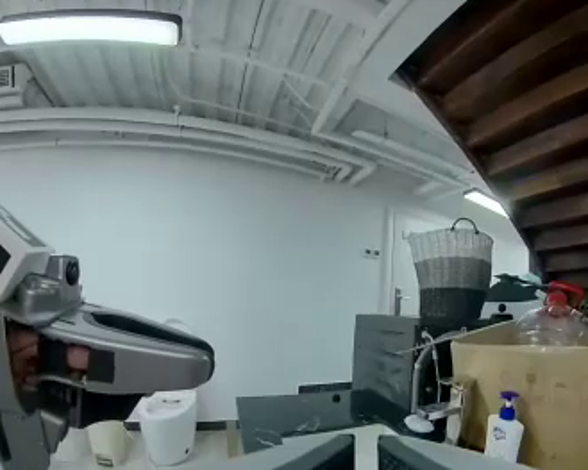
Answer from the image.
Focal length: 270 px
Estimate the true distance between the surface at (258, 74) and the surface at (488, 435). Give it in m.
2.55

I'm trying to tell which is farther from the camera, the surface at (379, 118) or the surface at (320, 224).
surface at (320, 224)

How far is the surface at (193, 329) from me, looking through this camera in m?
2.31

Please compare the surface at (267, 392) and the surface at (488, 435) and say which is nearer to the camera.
surface at (488, 435)

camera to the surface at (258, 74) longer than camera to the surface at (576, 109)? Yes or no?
Yes.

